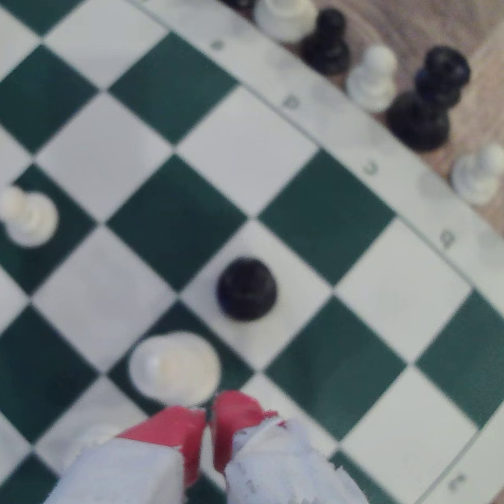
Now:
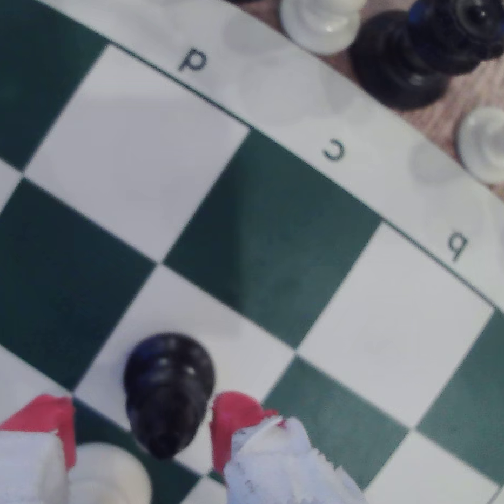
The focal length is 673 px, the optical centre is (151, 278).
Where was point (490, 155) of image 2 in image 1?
[472, 182]
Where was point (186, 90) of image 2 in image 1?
[283, 119]
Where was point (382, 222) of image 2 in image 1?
[396, 217]
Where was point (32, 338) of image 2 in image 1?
[157, 253]
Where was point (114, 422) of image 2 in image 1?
[201, 320]
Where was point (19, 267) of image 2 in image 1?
[159, 206]
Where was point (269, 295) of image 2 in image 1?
[318, 249]
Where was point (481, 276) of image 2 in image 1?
[463, 262]
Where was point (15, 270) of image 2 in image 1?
[156, 207]
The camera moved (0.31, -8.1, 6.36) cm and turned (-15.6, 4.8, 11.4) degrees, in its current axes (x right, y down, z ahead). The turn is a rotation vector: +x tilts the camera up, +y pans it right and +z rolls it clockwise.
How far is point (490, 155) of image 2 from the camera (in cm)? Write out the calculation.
In image 1: (472, 182)
Lens distortion: too large to triangulate
Depth ≈ 13.2 cm
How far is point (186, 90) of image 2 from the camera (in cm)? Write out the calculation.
In image 1: (283, 119)
Lens distortion: too large to triangulate
Depth ≈ 14.4 cm
